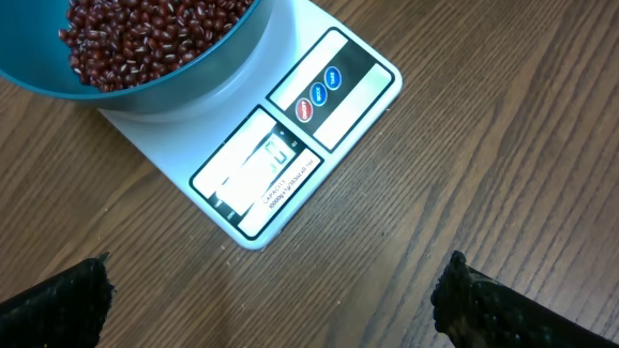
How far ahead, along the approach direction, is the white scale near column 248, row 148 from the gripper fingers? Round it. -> 13 centimetres
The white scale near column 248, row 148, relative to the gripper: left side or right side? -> left
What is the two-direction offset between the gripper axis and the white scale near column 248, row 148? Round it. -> left 2 centimetres, down 2 centimetres
